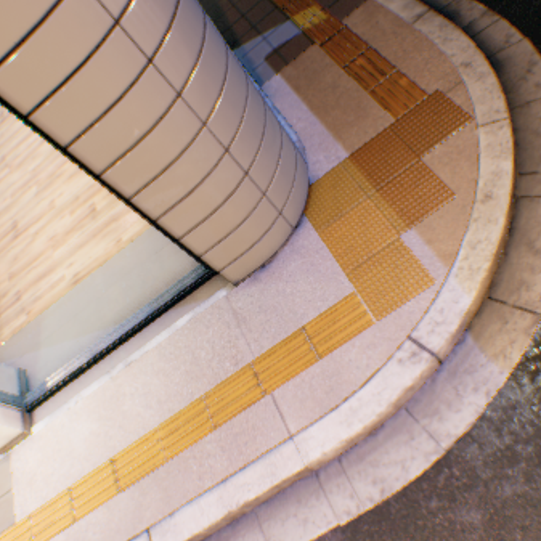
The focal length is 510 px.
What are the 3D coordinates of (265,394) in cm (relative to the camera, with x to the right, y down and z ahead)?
(-4, 95, 391)

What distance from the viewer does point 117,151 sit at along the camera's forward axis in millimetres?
3162

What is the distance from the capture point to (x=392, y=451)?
11.4ft

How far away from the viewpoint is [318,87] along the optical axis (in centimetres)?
520

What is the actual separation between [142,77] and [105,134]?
15.4 inches

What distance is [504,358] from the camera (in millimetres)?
3434

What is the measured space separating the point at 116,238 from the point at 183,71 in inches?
115

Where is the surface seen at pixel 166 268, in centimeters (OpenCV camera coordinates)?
(-105, -1, 508)

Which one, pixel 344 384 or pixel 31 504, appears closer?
pixel 344 384

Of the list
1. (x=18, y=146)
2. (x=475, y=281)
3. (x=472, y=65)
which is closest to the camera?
(x=475, y=281)

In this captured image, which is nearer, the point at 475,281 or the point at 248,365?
the point at 475,281

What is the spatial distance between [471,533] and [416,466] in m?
0.48

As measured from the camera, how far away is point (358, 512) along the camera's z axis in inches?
134

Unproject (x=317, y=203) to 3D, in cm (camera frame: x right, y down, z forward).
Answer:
(40, -58, 452)

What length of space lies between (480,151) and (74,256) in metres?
4.40

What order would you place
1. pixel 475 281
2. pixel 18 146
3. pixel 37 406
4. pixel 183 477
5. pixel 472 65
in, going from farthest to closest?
pixel 18 146
pixel 37 406
pixel 472 65
pixel 183 477
pixel 475 281

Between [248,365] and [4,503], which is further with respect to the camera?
[4,503]

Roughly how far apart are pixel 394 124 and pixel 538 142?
3.68 feet

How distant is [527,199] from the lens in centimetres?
386

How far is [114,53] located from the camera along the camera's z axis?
2818mm

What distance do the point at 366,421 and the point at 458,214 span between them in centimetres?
165

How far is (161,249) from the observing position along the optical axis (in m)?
5.24

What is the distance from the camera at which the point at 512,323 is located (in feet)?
11.5
